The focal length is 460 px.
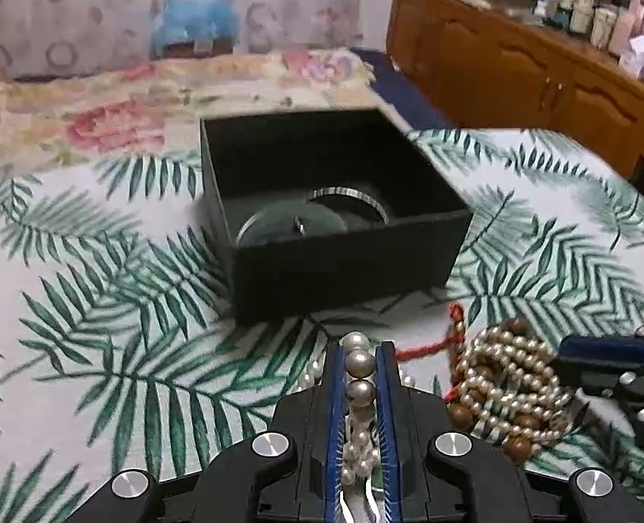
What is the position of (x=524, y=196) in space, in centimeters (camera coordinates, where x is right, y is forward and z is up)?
(17.1, 35.5, 5.4)

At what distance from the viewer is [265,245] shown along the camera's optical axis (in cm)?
19.7

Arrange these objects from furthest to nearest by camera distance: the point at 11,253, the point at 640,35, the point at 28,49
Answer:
1. the point at 28,49
2. the point at 640,35
3. the point at 11,253

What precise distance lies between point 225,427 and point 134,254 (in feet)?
0.42

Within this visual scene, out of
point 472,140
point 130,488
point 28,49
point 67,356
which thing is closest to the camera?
point 130,488

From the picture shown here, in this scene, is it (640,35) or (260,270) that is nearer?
(260,270)

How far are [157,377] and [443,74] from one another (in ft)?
6.37

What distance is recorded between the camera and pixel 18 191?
0.29 metres

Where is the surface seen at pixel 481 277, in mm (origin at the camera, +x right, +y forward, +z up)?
(102, 278, -10)

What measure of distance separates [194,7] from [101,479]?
2.04 meters

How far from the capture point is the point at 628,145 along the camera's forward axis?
1076mm

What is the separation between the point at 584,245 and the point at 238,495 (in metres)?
0.33

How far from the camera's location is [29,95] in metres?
1.07

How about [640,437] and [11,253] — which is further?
[11,253]

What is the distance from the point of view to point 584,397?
0.697 feet

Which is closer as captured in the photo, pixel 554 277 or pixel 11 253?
pixel 11 253

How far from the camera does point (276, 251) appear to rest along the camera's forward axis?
0.660 ft

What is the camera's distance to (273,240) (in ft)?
0.65

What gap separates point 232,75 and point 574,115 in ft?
3.53

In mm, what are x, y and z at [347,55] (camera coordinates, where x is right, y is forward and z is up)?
(76, 1422, 694)

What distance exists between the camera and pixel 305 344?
22.9 cm

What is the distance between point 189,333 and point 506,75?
5.336 feet

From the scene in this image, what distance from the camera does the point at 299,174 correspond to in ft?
1.05
